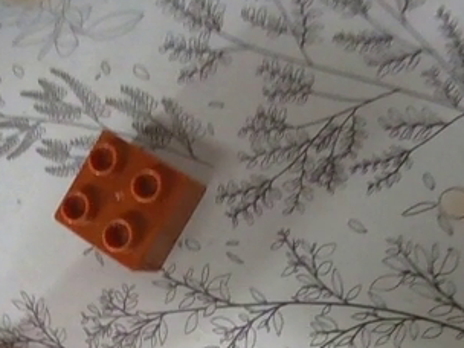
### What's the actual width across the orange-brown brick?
3.5 centimetres

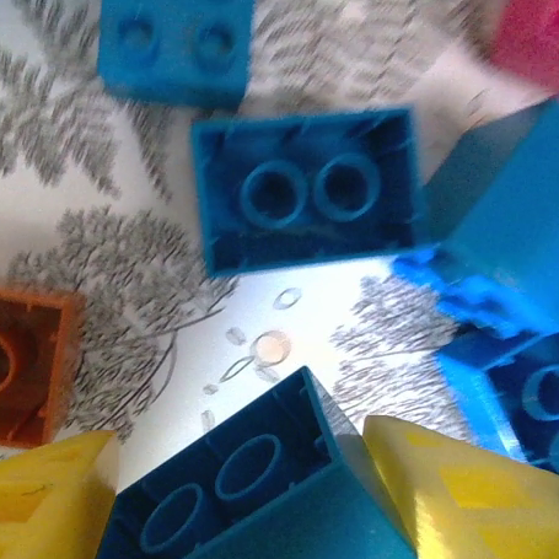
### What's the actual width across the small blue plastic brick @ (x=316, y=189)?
3.0 centimetres

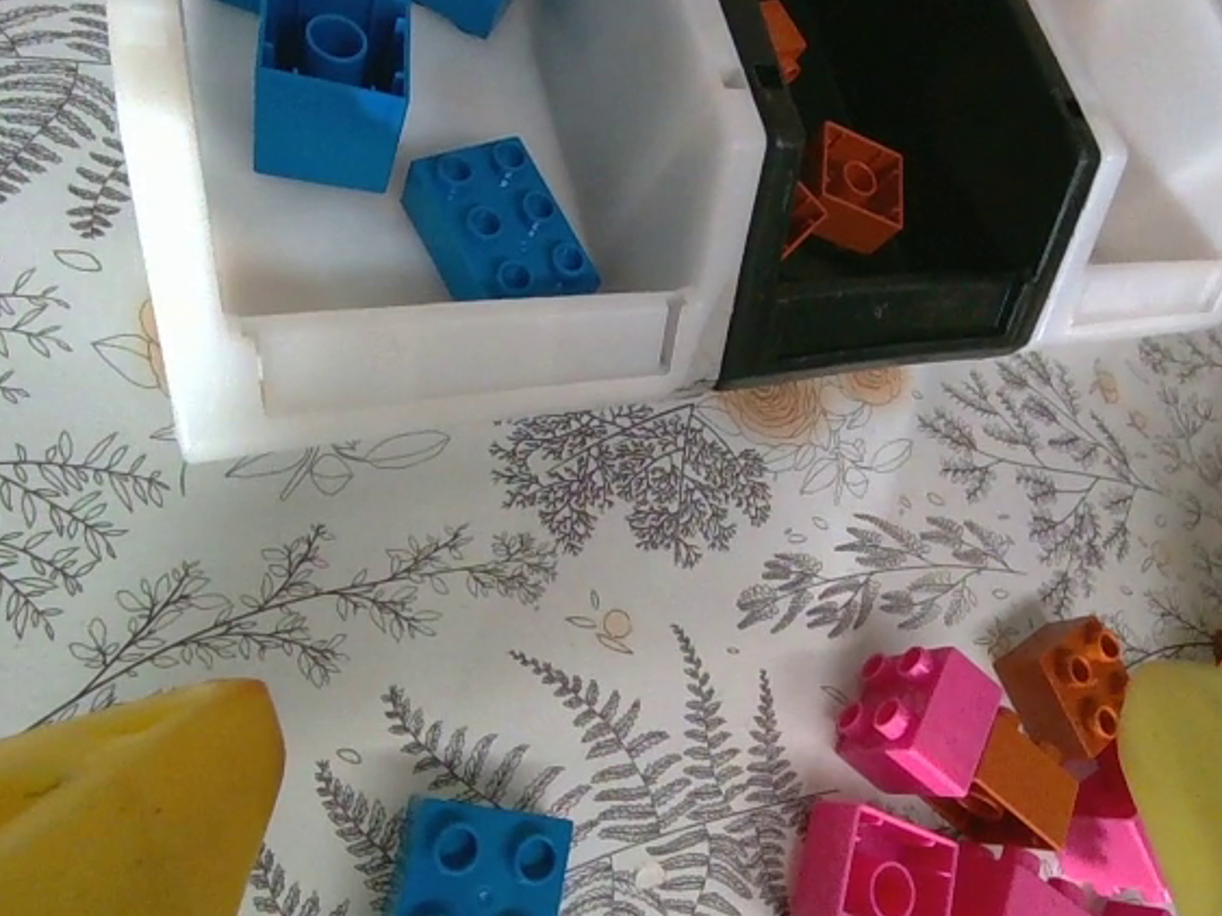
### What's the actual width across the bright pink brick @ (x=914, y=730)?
3.5 centimetres

